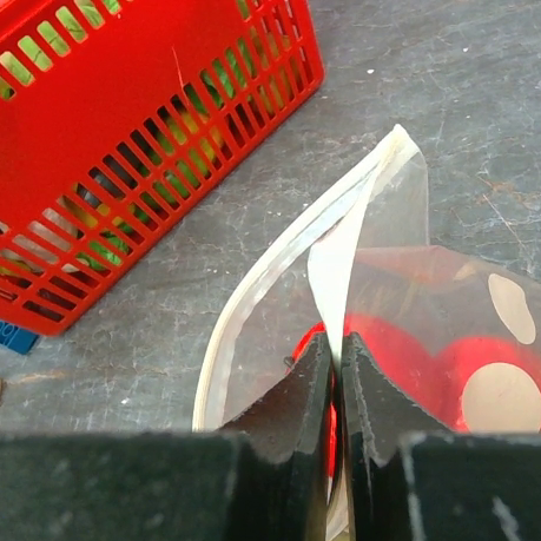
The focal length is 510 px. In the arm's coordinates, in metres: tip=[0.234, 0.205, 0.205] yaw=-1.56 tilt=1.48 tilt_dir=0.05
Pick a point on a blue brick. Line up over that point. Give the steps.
Blue brick: at (15, 341)
Going straight down, the gripper lands at: (336, 341)
Gap right in the image ≈ -0.376 m
Gap up in the image ≈ 0.145 m
Image right, in the arm's axes = (cos(yaw), sin(yaw)) = (cos(-1.56), sin(-1.56)) = (0.011, -1.000)
Image up, in the arm's axes = (-sin(yaw), cos(yaw)) = (1.000, 0.011)
Move = gap right × image right + gap up × image up = -0.376 × (0.011, -1.000) + 0.145 × (1.000, 0.011) = (0.141, 0.378) m
Target = tip + move = (0.234, 0.205) + (0.141, 0.378) = (0.375, 0.583) m
Distance to move = √(0.141² + 0.378²) = 0.403 m
Lined up before the move (within 0.02 m)? 0.403 ≥ 0.02, so no
